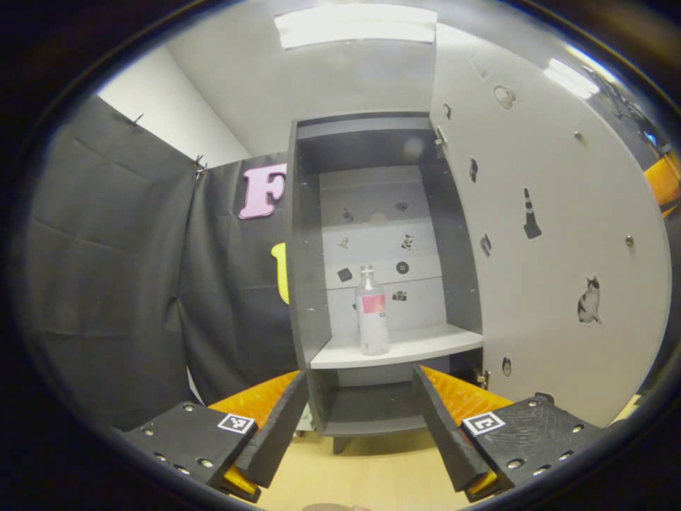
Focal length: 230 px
[request] Q: distance between the spot at (331, 352) and the spot at (380, 341), in centimetres?
[reply] 13.2
[request] how far the spot at (501, 289) from the spot at (190, 337)
I need it in centimetres.
[reply] 119.5
[request] Has the spot at (501, 289) got more than 72 centimeters of space between it and the camera?
[reply] No.
